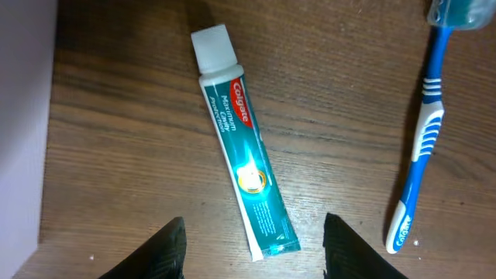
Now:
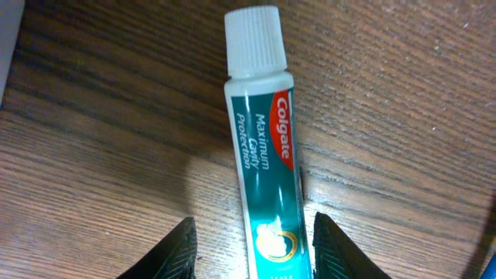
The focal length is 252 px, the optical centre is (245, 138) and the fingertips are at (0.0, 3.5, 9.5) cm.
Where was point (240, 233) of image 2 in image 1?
[228, 181]
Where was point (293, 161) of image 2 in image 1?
[252, 122]
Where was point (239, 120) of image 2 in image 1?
[212, 101]
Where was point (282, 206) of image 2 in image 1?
[250, 154]
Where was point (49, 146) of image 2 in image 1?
[85, 140]
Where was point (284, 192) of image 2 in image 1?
[250, 144]
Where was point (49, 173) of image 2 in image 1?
[87, 159]
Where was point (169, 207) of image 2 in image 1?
[175, 169]
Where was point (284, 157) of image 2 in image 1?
[245, 121]
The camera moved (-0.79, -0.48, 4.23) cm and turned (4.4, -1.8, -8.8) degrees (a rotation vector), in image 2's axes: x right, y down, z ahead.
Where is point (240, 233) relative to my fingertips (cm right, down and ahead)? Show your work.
Match in image 1: (228, 181)
Lens distortion: small
Corrected for the turn = (228, 181) rotated by (-4.4, 1.8, 8.8) degrees = (228, 198)
Disparity in y = 198 - 233 = -35 px
Pixels from centre = 198 - 138 = 60 px
Depth = (focal length * move down - pixels from centre * move ahead) / disparity = (252 * (-0.48) - 60 * 4.23) / (-35) = (-120.96 - 253.8) / (-35) = -374.76 / (-35) = 10.7 cm
Right of the camera = (x - centre x) * depth / focal length = (240 - 245) * 10.7 / 252 = -0.2 cm
Down from the camera = (y - centre y) * depth / focal length = (233 - 138) * 10.7 / 252 = 4.0 cm
From the fingertips = (right, down, depth) - fingertips = (-0.2, 4.0, 10.7) - (0.0, 3.5, 9.5) = (-0.2, 0.5, 1.2) cm
Would closing now pinch that exact spot? maybe
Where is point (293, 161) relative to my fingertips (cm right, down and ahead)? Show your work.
Match in image 1: (252, 122)
Lens distortion: small
Corrected for the turn = (252, 122) rotated by (-4.4, 1.8, 8.8) degrees = (261, 143)
Disparity in x = 261 - 293 = -32 px
Pixels from centre = 261 - 245 = 16 px
Depth = (focal length * move right - pixels from centre * move ahead) / disparity = (252 * (-0.79) - 16 * 4.23) / (-32) = (-199.08 - 67.68) / (-32) = -266.76 / (-32) = 8.3 cm
Right of the camera = (x - centre x) * depth / focal length = (293 - 245) * 8.3 / 252 = 1.6 cm
Down from the camera = (y - centre y) * depth / focal length = (161 - 138) * 8.3 / 252 = 0.8 cm
From the fingertips = (right, down, depth) - fingertips = (1.6, 0.8, 8.3) - (0.0, 3.5, 9.5) = (1.6, -2.7, -1.2) cm
Would closing now pinch that exact spot? no
